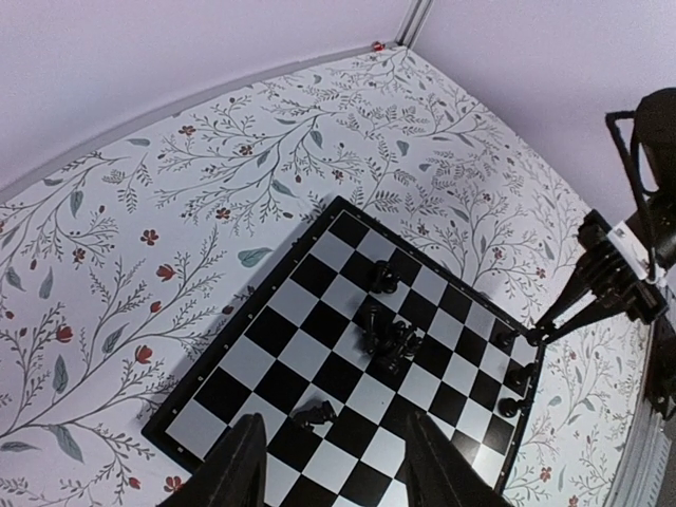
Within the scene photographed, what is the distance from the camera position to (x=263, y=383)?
251mm

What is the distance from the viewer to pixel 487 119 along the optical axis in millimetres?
581

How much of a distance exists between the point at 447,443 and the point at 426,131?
19.16 inches

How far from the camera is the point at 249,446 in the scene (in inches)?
3.03

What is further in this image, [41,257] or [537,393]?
[537,393]

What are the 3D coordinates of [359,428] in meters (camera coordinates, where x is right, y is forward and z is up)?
(0.019, 0.251, -0.137)

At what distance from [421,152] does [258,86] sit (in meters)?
0.240

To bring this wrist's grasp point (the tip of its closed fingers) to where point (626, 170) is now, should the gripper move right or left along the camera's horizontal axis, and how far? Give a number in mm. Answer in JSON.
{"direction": "right", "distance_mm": 175}

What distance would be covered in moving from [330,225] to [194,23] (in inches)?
11.46

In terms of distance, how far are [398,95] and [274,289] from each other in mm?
394

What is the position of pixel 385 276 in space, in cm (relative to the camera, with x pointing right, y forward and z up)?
(4.4, 31.7, -2.5)

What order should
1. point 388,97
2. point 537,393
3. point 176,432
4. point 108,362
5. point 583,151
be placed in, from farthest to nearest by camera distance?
1. point 583,151
2. point 388,97
3. point 537,393
4. point 108,362
5. point 176,432

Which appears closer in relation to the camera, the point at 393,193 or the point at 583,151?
the point at 393,193

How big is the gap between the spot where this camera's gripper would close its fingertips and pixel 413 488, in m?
0.028

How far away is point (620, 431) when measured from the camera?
1.076ft

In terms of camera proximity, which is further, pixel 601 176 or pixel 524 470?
pixel 601 176

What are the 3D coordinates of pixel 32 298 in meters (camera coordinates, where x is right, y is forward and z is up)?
(-0.263, 0.235, -0.043)

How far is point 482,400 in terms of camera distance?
28.9 centimetres

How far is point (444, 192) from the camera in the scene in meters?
0.437

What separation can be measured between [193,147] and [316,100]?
0.605 feet

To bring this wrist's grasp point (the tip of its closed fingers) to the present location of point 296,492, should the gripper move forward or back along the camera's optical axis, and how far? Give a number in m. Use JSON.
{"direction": "forward", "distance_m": 0.121}

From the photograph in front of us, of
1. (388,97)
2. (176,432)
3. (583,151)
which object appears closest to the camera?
(176,432)

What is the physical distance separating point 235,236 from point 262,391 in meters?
0.146

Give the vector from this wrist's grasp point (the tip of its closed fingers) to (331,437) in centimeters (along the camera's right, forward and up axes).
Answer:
(-0.3, 14.9, -8.9)

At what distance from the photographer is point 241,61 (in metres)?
0.452

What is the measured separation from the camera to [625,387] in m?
0.368

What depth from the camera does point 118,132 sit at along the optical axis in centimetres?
35.3
